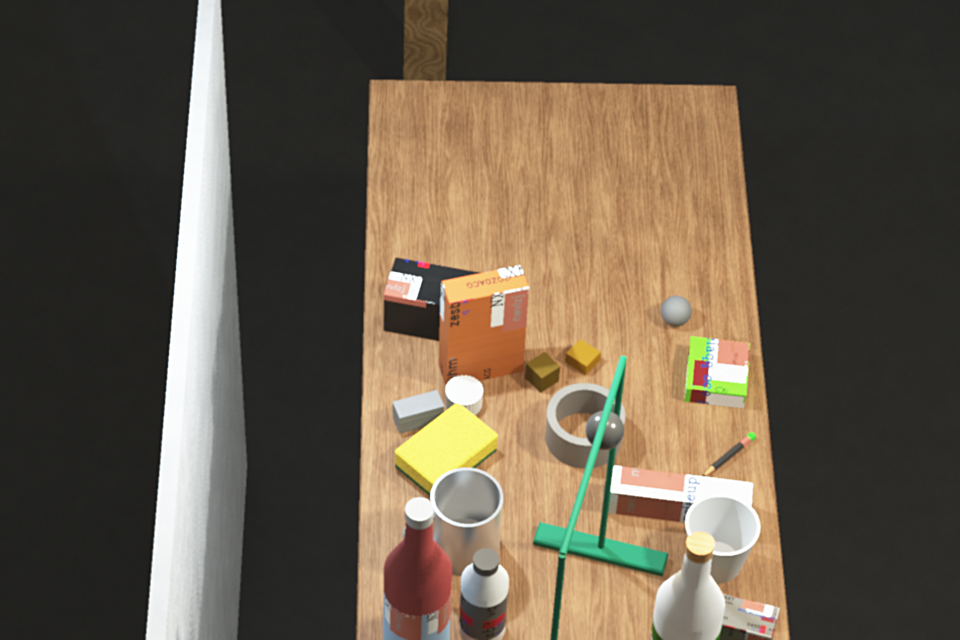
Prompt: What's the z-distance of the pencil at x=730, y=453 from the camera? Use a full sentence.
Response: By my estimate, the pencil at x=730, y=453 is 3.31 metres from the camera.

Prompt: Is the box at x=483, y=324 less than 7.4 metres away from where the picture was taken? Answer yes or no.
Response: yes

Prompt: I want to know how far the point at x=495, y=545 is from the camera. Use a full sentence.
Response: The camera sees the point at x=495, y=545 at a depth of 3.18 metres.

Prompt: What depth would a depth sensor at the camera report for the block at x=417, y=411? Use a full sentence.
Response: Looking through the camera, the block at x=417, y=411 is about 3.31 metres away.

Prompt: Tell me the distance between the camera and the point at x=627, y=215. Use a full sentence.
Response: The point at x=627, y=215 has a depth from the camera of 3.57 metres.

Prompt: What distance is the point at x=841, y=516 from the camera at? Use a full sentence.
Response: The depth of the point at x=841, y=516 is 4.40 metres.

